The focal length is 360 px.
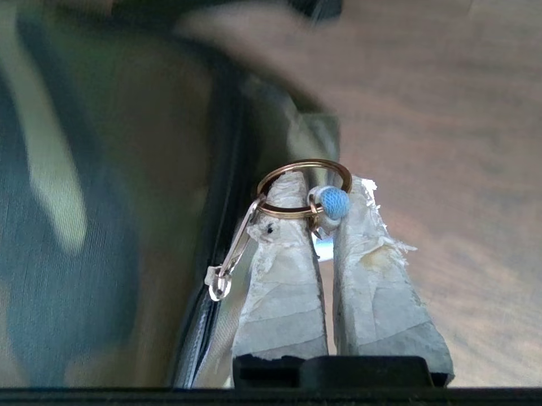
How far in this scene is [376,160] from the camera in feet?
0.821

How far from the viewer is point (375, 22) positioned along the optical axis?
23.7 centimetres

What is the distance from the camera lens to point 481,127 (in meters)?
0.221

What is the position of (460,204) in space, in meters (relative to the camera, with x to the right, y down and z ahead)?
(0.125, 0.001, 0.232)

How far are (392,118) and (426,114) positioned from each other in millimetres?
22

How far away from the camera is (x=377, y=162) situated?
0.820 ft

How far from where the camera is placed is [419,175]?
24.0 centimetres

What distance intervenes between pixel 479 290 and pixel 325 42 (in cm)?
19.9

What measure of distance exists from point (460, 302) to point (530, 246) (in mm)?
57

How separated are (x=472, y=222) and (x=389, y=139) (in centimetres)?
7.7

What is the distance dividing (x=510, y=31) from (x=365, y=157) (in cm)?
11.3

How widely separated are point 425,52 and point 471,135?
0.061 metres

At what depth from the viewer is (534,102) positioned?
8.22 inches

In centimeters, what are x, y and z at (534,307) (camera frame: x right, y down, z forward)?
(16.9, 6.7, 22.2)

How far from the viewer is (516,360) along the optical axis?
231 mm

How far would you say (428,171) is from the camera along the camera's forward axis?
238 mm

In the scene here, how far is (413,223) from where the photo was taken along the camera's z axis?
0.807 ft

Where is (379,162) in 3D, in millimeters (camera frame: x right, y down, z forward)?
(75, -28, 250)
